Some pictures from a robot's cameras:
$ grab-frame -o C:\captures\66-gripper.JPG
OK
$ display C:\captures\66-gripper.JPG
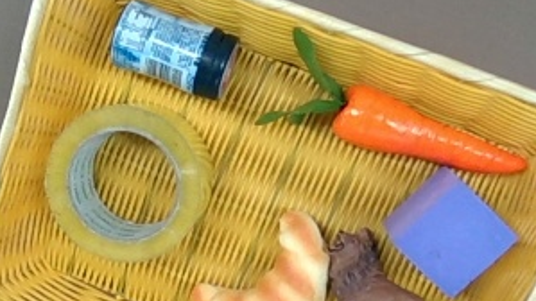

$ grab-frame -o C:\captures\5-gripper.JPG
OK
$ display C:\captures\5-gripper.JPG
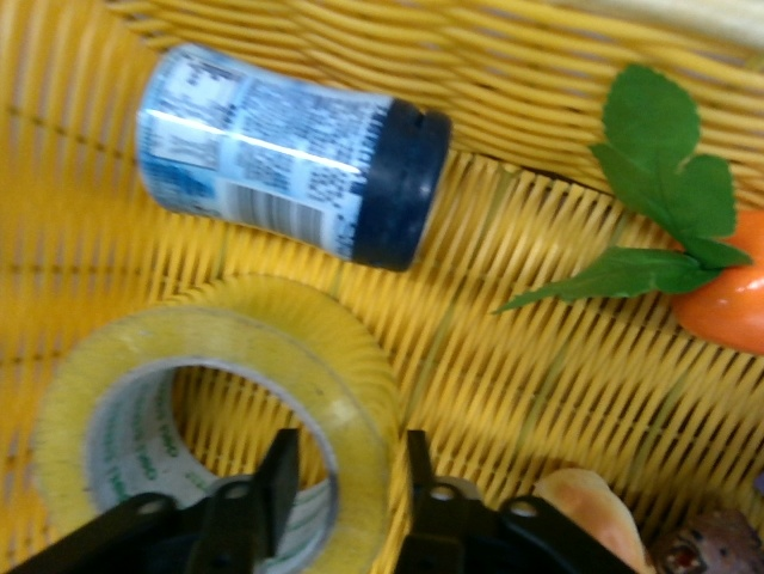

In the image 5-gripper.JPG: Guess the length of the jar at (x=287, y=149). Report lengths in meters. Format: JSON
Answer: {"result_m": 0.077}
